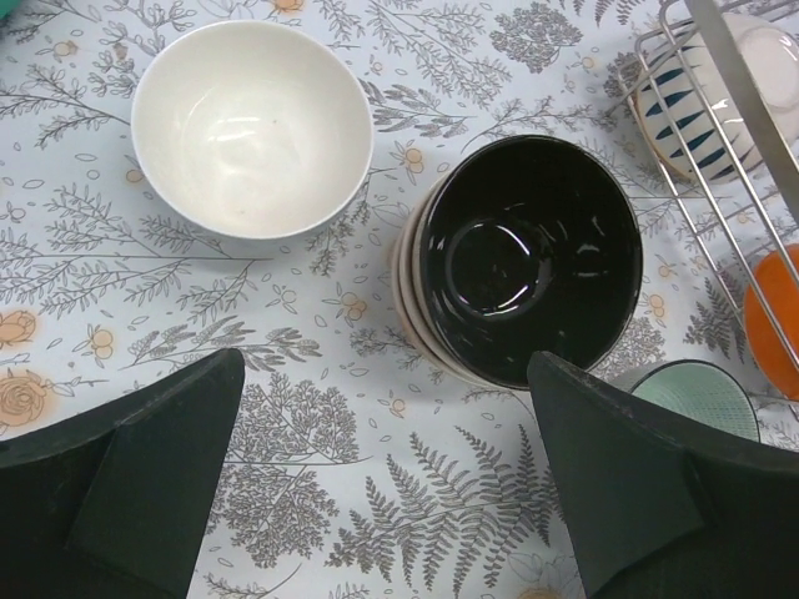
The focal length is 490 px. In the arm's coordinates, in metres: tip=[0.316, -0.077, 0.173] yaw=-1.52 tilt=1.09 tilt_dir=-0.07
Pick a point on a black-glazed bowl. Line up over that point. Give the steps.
Black-glazed bowl: pixel (531, 256)
Spot straight below the gripper: (329, 382)
Offset right in the picture ~ 0.097 m
Offset up in the picture ~ 0.065 m
Picture right, in the arm's axes = (cos(yaw), sin(yaw)) = (cos(-1.52), sin(-1.52)) = (0.051, -0.999)
Picture up, in the arm's axes = (-sin(yaw), cos(yaw)) = (0.999, 0.051)
Move = offset right * picture right + offset up * picture up = 0.097 * (0.051, -0.999) + 0.065 * (0.999, 0.051) = (0.070, -0.094) m
Goal = tip + move = (0.316, -0.077) + (0.070, -0.094) = (0.386, -0.171) m
Distance to move = sqrt(0.070**2 + (-0.094)**2) = 0.117 m
Lined up to begin with (within 0.02 m)? 0.117 >= 0.02, so no
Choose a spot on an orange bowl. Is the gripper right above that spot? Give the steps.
Orange bowl: pixel (772, 275)
Spot straight below the gripper: (329, 382)
Offset right in the picture ~ 0.286 m
Offset up in the picture ~ 0.072 m
Picture right, in the arm's axes = (cos(yaw), sin(yaw)) = (cos(-1.52), sin(-1.52)) = (0.051, -0.999)
Picture up, in the arm's axes = (-sin(yaw), cos(yaw)) = (0.999, 0.051)
Move = offset right * picture right + offset up * picture up = 0.286 * (0.051, -0.999) + 0.072 * (0.999, 0.051) = (0.087, -0.282) m
Goal = tip + move = (0.316, -0.077) + (0.087, -0.282) = (0.403, -0.359) m
Distance to move = sqrt(0.087**2 + (-0.282)**2) = 0.295 m
Lined up (within 0.02 m)? 0.295 >= 0.02, so no
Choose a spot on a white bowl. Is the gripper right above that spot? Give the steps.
White bowl: pixel (251, 121)
Spot straight below the gripper: (329, 382)
Offset right in the picture ~ -0.053 m
Offset up in the picture ~ 0.150 m
Picture right, in the arm's axes = (cos(yaw), sin(yaw)) = (cos(-1.52), sin(-1.52)) = (0.051, -0.999)
Picture up, in the arm's axes = (-sin(yaw), cos(yaw)) = (0.999, 0.051)
Move = offset right * picture right + offset up * picture up = -0.053 * (0.051, -0.999) + 0.150 * (0.999, 0.051) = (0.147, 0.061) m
Goal = tip + move = (0.316, -0.077) + (0.147, 0.061) = (0.463, -0.016) m
Distance to move = sqrt(0.147**2 + 0.061**2) = 0.159 m
Lined up (within 0.02 m)? 0.159 >= 0.02, so no
